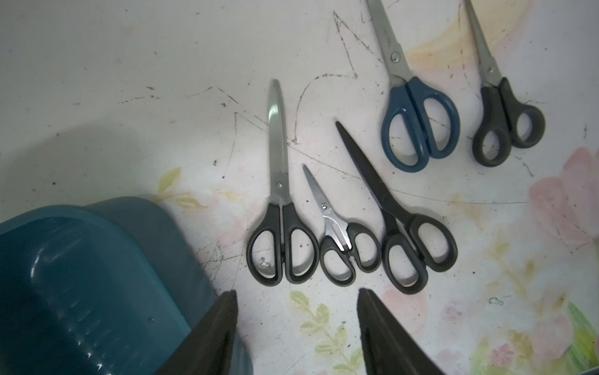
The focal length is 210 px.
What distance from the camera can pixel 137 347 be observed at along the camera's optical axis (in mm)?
218

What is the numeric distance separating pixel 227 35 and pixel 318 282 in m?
0.218

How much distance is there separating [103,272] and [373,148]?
10.54 inches

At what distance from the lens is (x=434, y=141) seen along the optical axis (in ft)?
0.603

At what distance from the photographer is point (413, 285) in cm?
21.7

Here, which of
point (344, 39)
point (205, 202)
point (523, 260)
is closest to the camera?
point (344, 39)

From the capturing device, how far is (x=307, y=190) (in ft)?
0.641

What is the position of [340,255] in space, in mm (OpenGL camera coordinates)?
(38, -60, -205)

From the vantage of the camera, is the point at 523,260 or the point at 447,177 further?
the point at 523,260

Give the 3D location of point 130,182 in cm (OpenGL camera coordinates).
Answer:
(-14.5, 0.4, -18.3)

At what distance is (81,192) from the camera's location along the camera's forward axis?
0.182 m

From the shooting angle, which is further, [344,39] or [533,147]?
[533,147]

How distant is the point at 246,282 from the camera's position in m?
0.212

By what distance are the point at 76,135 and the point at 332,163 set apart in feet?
0.697

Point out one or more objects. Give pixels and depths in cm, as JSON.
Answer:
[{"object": "storage box", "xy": [150, 233], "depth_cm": 15.0}, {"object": "flowered mat", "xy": [161, 94], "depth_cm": 16.9}]

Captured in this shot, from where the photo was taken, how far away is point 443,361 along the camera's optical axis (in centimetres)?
24.7

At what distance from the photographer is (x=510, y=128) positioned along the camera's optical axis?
0.614ft

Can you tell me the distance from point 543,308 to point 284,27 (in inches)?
14.71
